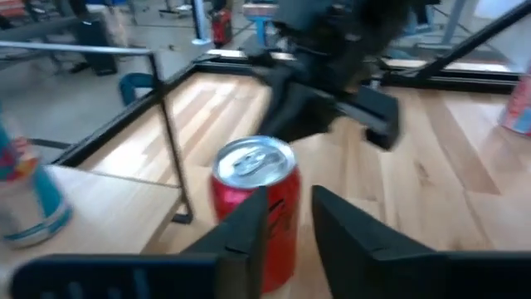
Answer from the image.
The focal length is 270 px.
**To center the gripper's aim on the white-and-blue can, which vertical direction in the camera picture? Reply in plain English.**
In the camera picture, the jaws need to travel toward the white-and-blue can by going down.

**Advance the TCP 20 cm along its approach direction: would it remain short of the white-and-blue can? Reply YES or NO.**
NO

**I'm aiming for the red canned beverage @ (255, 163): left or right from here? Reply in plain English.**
The red canned beverage @ (255, 163) lies to the gripper's left.

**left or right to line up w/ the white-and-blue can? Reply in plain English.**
For alignment with the white-and-blue can, the direction of travel is left.

